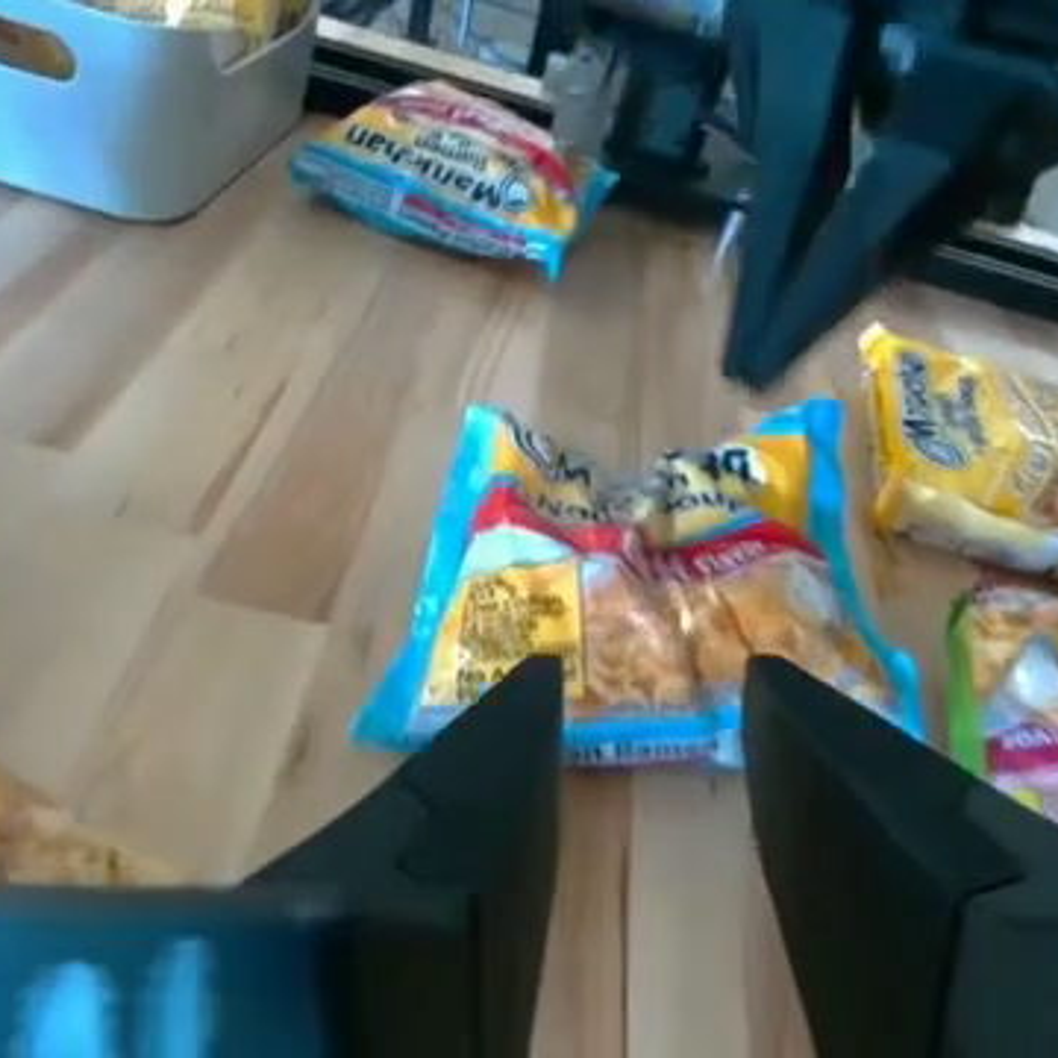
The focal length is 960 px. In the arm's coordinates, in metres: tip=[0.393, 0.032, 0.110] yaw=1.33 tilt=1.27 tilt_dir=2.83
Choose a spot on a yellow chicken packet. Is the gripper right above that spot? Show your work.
Yellow chicken packet: pixel (1015, 486)
Going straight down, the gripper lands: below the picture
Gap right in the picture ≈ 0.179 m
Gap up in the picture ≈ 0.224 m
Picture right, in the arm's axes = (cos(yaw), sin(yaw)) = (cos(1.33), sin(1.33)) = (0.238, 0.971)
Picture up, in the arm's axes = (-sin(yaw), cos(yaw)) = (-0.971, 0.238)
Move = gap right · picture right + gap up · picture up = 0.179 · (0.238, 0.971) + 0.224 · (-0.971, 0.238) = (-0.175, 0.227) m
New position = tip + move = (0.393, 0.032) + (-0.175, 0.227) = (0.218, 0.259) m
Distance to move = √((-0.175)² + 0.227²) = 0.287 m
Lined up (within 0.02 m)? 0.287 ≥ 0.02, so no
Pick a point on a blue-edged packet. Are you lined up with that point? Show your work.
Blue-edged packet: pixel (451, 174)
Going straight down, the gripper lands: below the picture
Gap right in the picture ≈ -0.057 m
Gap up in the picture ≈ 0.372 m
Picture right, in the arm's axes = (cos(yaw), sin(yaw)) = (cos(1.33), sin(1.33)) = (0.238, 0.971)
Picture up, in the arm's axes = (-sin(yaw), cos(yaw)) = (-0.971, 0.238)
Move = gap right · picture right + gap up · picture up = -0.057 · (0.238, 0.971) + 0.372 · (-0.971, 0.238) = (-0.375, 0.033) m
New position = tip + move = (0.393, 0.032) + (-0.375, 0.033) = (0.018, 0.065) m
Distance to move = √((-0.375)² + 0.033²) = 0.376 m
Lined up (within 0.02 m)? 0.376 ≥ 0.02, so no
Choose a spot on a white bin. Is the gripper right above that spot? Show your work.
White bin: pixel (133, 136)
Going straight down, the gripper lands: below the picture
Gap right in the picture ≈ -0.179 m
Gap up in the picture ≈ 0.318 m
Picture right, in the arm's axes = (cos(yaw), sin(yaw)) = (cos(1.33), sin(1.33)) = (0.238, 0.971)
Picture up, in the arm's axes = (-sin(yaw), cos(yaw)) = (-0.971, 0.238)
Move = gap right · picture right + gap up · picture up = -0.179 · (0.238, 0.971) + 0.318 · (-0.971, 0.238) = (-0.351, -0.098) m
New position = tip + move = (0.393, 0.032) + (-0.351, -0.098) = (0.042, -0.066) m
Distance to move = √((-0.351)² + (-0.098)²) = 0.364 m
Lined up (within 0.02 m)? 0.364 ≥ 0.02, so no
